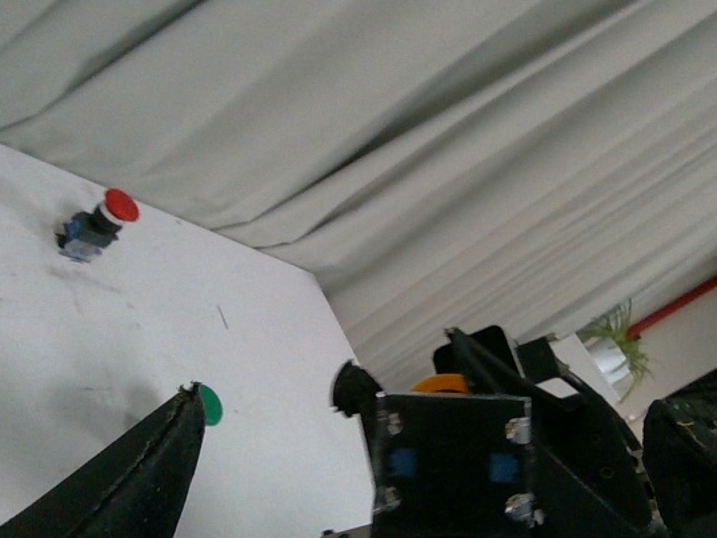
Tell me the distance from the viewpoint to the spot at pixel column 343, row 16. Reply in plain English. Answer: It's roughly 55.5 cm from the lens.
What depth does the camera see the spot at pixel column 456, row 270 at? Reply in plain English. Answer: I'd say 116.9 cm.
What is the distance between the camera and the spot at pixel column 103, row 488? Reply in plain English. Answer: I'd estimate 7.2 cm.
